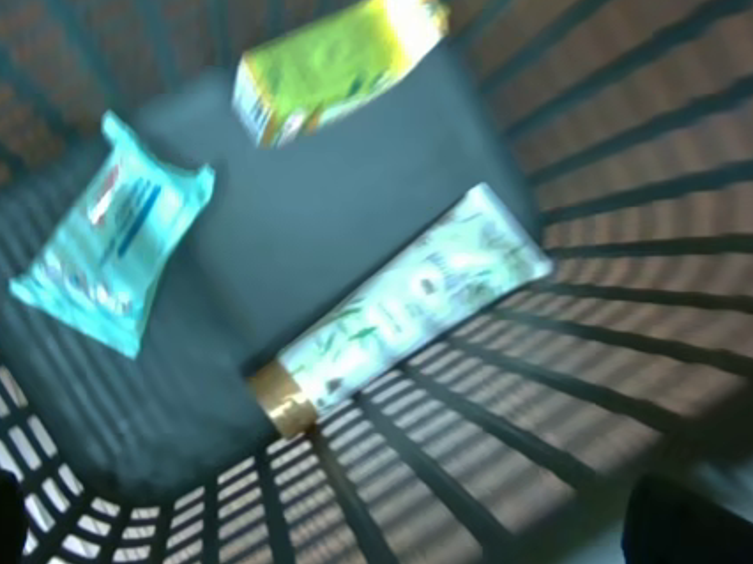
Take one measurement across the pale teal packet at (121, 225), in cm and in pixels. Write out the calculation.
Physical size: about 11.6 cm
Opposite edges: (69, 326), (156, 159)
Apparent size = sqrt((156 - 69)^2 + (326 - 159)^2) = 188 px
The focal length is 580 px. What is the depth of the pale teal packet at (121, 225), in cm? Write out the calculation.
Depth = focal length * physical size / apparent size = 580 * 11.6 / 188 = 35.8 cm
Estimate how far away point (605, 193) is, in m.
0.340
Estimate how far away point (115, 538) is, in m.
0.332
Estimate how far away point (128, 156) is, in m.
0.345
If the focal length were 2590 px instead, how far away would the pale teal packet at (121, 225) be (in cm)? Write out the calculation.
Depth = focal length * physical size / apparent size = 2590 * 11.6 / 188 = 159.8 cm
